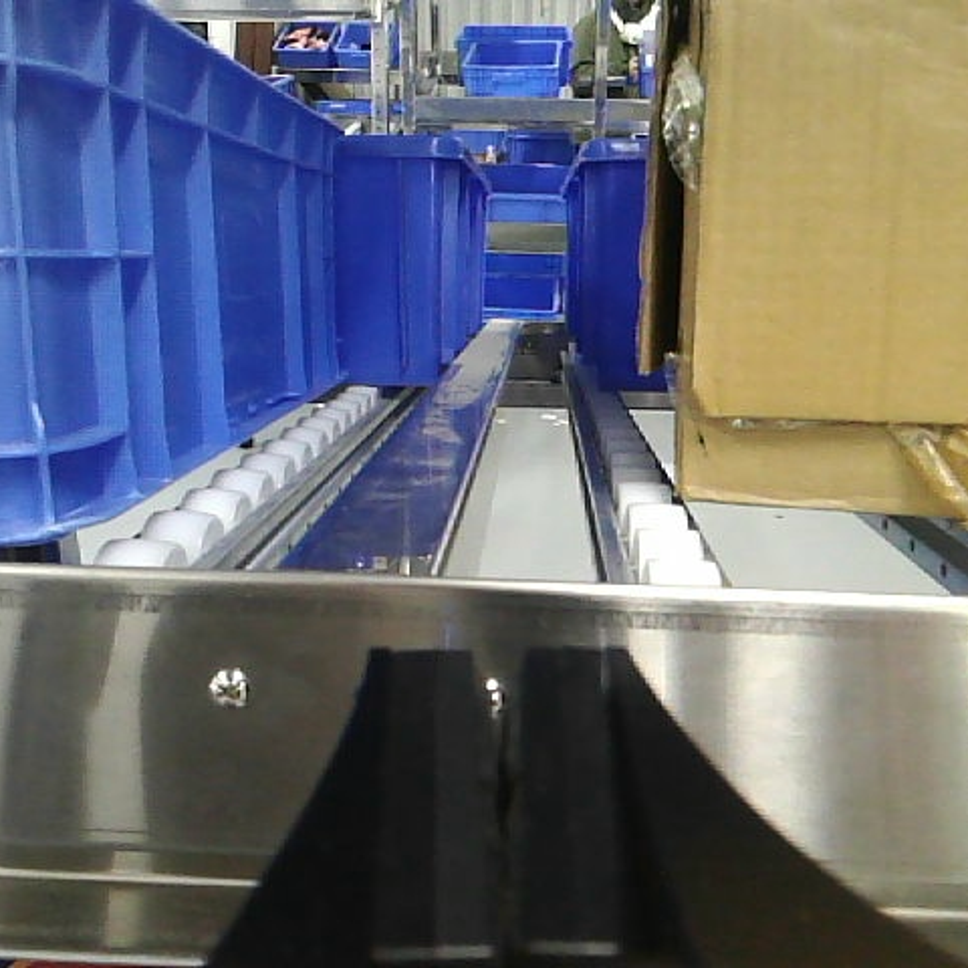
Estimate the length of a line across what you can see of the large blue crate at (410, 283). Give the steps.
Real size: about 17.2 cm
Endpoints: (410, 136), (410, 384)
Size in pixels = 384 - 136 = 248 px
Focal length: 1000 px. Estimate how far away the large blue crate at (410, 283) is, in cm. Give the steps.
Distance from the camera = focal length * real size / size in pixels = 1000 * 17.2 / 248 = 69.4 cm
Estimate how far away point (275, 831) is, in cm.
23.4
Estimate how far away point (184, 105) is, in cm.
37.5
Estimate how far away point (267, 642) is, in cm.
21.3
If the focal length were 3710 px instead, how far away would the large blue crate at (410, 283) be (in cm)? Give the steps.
Distance from the camera = focal length * real size / size in pixels = 3710 * 17.2 / 248 = 257.3 cm
